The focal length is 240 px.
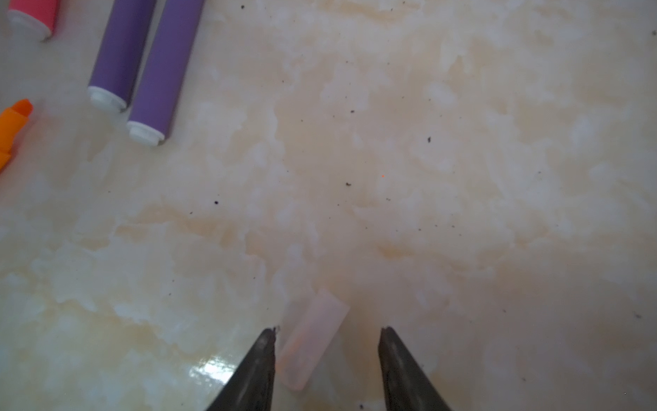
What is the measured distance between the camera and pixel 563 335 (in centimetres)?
10.7

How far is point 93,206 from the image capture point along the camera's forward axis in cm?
11.6

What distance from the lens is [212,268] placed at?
0.111m

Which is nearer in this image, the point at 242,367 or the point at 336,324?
the point at 242,367

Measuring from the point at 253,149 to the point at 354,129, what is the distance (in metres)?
0.054

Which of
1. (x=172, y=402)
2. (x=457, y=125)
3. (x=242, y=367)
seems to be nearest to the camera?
(x=242, y=367)

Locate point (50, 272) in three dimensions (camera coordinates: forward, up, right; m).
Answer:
(0.110, -0.029, -0.131)

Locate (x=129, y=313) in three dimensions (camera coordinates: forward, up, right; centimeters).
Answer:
(10.7, -4.6, -9.1)

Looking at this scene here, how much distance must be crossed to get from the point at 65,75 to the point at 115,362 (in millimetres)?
146

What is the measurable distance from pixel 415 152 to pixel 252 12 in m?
0.123

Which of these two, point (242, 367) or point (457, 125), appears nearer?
point (242, 367)

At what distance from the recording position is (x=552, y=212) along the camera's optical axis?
4.65 inches

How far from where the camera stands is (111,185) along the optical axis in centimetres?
11.9

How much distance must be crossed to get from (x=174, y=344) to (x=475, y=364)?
13.4 centimetres

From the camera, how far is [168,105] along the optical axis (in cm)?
12.1

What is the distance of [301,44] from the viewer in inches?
5.38

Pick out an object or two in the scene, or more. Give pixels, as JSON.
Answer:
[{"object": "clear pen cap", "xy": [312, 339]}]

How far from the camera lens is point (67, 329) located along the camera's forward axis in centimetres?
10.5
